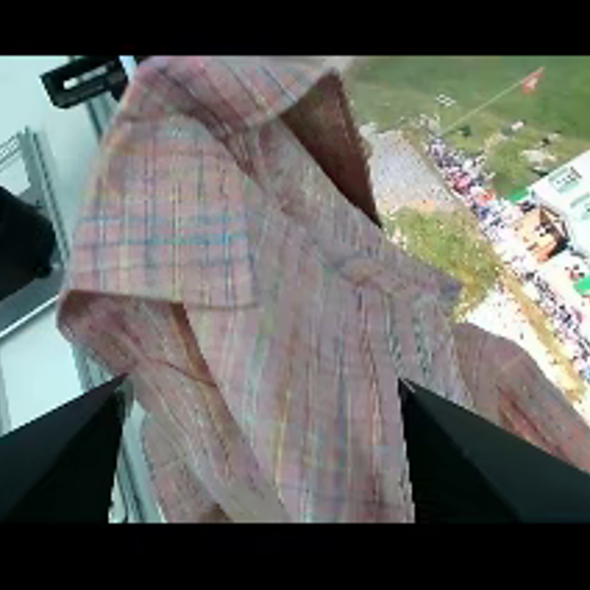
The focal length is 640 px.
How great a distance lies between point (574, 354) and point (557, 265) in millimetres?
72

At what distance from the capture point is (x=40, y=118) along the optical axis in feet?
2.816

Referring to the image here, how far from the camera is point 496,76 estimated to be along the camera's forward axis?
0.594m

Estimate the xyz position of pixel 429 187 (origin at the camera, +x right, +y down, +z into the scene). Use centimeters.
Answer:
(11.7, -9.3, 56.9)

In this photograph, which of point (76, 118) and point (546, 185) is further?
point (76, 118)

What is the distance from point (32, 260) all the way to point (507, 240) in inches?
19.69

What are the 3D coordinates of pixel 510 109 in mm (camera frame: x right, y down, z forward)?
(186, -160, 573)

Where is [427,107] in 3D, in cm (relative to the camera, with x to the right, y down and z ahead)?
(12.2, -17.3, 60.6)

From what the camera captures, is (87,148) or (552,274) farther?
(87,148)

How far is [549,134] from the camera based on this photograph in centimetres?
54.8

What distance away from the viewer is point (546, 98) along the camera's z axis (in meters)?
0.565

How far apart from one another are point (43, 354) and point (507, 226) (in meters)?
0.481

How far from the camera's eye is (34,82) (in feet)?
2.963

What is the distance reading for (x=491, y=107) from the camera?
58.1 cm

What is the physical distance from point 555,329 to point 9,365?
1.797 feet

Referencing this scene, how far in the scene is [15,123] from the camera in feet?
2.874

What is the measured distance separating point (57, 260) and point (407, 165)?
1.324ft

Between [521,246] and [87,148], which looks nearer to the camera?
[521,246]

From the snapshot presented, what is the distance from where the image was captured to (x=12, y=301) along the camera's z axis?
71.7 centimetres

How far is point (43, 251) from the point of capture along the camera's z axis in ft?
2.345

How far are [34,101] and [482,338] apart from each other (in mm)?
708
